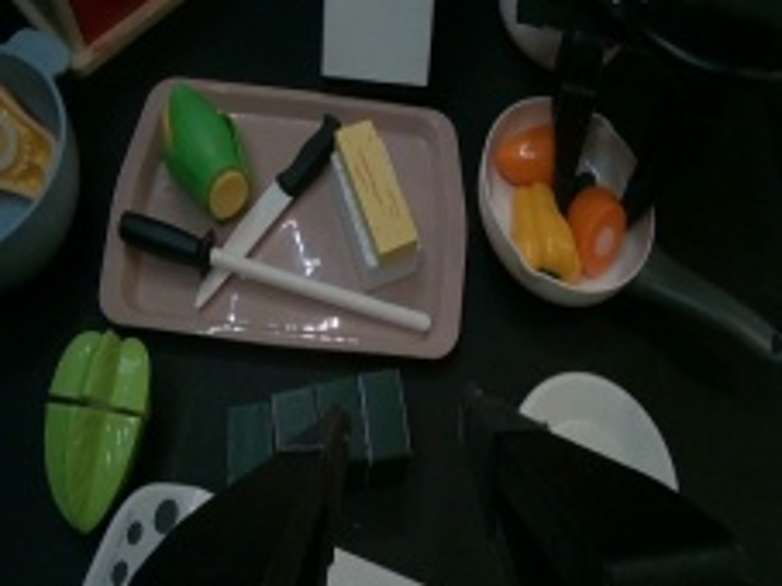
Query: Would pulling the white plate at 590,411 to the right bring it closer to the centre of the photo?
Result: No.
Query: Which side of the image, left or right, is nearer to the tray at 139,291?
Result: Left.
